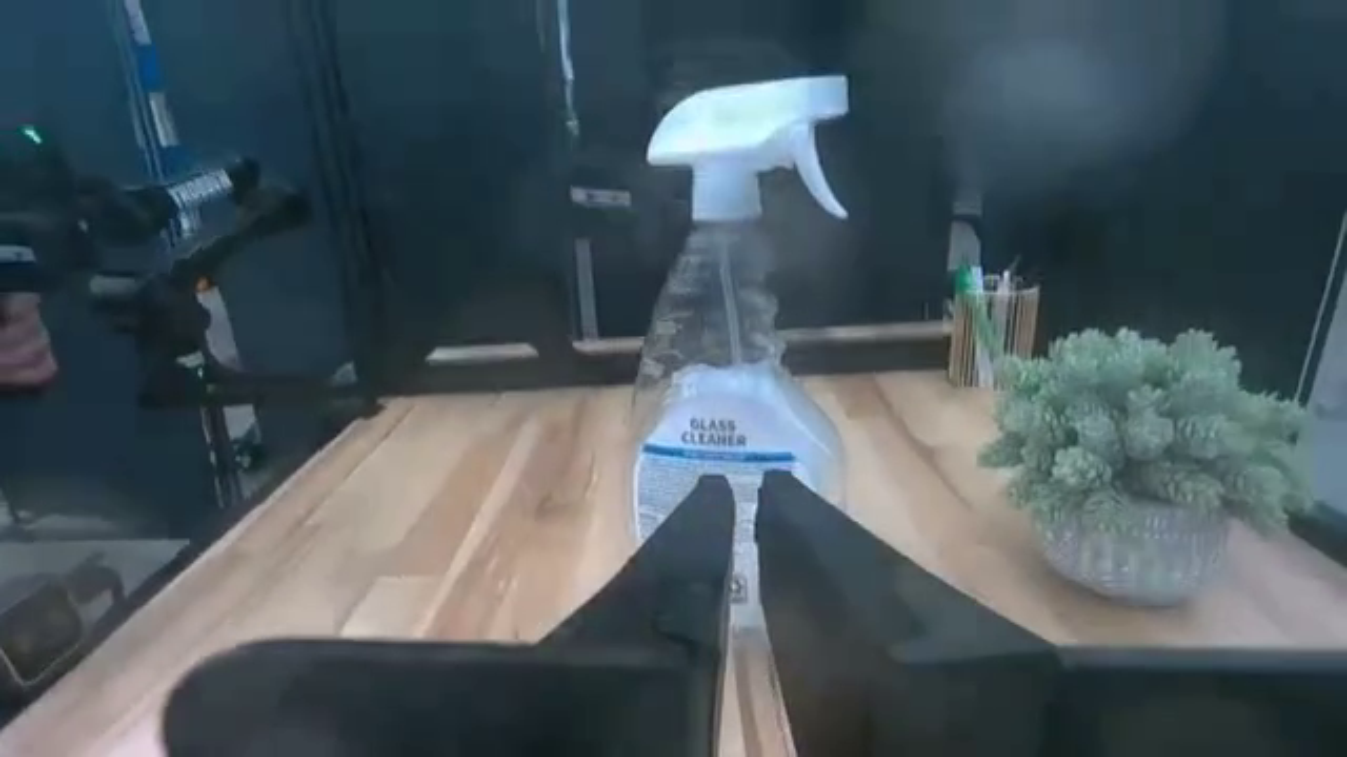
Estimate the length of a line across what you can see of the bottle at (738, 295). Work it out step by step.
Real size ≈ 27.3 cm
Opposite edges: (733, 623), (742, 85)
Size in the image = sqrt((742 - 733)^2 + (623 - 85)^2) = 538 px
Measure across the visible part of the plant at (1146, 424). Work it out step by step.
Real size ≈ 8.6 cm
Opposite edges: (1145, 498), (1149, 338)
Size in the image = sqrt((1149 - 1145)^2 + (498 - 338)^2) = 160 px
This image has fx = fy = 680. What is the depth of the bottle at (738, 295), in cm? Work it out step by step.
Distance = focal length * real size / size in the image = 680 * 27.3 / 538 = 34.5 cm
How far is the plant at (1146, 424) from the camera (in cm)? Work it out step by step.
Distance = focal length * real size / size in the image = 680 * 8.6 / 160 = 36.5 cm
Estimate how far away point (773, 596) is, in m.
0.092
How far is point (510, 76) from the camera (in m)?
0.719
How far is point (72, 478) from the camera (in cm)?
155.1
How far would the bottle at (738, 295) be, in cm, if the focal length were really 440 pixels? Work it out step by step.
Distance = focal length * real size / size in the image = 440 * 27.3 / 538 = 22.3 cm
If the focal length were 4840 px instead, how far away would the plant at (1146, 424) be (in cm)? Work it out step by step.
Distance = focal length * real size / size in the image = 4840 * 8.6 / 160 = 260.1 cm
